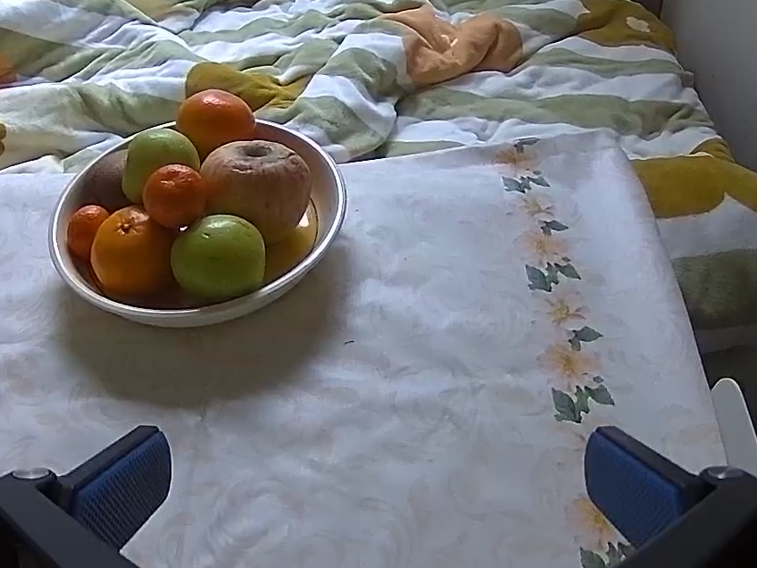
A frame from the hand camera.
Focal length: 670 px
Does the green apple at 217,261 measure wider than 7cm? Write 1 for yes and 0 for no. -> 0
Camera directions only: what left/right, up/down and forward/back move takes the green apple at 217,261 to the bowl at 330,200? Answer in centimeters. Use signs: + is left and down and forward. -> [-5.8, -4.2, 7.8]
